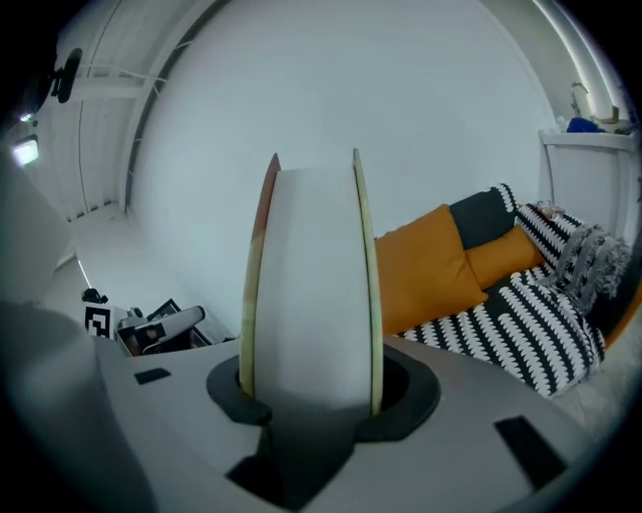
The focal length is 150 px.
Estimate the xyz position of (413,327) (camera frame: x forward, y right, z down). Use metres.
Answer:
(0.466, 0.330, 0.255)

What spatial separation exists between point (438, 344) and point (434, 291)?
0.17m

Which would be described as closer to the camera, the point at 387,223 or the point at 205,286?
the point at 387,223

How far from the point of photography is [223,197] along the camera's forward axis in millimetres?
817

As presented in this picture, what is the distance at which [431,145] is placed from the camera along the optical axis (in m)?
0.45

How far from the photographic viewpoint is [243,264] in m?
1.00

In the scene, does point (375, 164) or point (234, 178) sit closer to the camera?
point (375, 164)

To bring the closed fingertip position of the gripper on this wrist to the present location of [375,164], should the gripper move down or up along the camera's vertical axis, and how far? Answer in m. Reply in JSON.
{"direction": "up", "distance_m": 0.430}

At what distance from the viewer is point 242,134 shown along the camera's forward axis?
2.034 feet

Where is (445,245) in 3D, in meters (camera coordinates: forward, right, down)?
(0.424, 0.414, -0.033)

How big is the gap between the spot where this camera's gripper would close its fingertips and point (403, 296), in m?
0.47

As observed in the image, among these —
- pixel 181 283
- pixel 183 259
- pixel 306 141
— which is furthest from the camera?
pixel 181 283

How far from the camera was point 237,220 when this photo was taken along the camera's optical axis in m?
0.86

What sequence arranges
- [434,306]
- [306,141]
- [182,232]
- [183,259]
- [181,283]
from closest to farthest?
[434,306] < [306,141] < [182,232] < [183,259] < [181,283]

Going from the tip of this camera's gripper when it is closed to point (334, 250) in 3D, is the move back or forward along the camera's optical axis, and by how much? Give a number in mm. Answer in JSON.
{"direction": "back", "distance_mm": 21}

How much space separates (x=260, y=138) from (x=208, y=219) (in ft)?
2.24

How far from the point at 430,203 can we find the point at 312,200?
68.2 centimetres

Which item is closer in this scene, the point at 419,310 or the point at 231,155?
the point at 419,310

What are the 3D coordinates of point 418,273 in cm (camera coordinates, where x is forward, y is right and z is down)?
(45.4, 32.3, 5.7)

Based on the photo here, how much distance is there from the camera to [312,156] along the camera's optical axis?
0.60m

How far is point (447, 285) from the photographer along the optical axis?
0.39 metres

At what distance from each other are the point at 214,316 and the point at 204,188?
4.958 feet

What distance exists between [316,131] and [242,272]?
0.99m

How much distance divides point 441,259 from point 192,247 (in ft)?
5.59

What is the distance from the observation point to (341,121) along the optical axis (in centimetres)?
50.5

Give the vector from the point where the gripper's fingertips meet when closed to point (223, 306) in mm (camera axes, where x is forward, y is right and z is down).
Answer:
(1253, -1004, 463)

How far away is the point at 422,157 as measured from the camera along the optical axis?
1.583ft
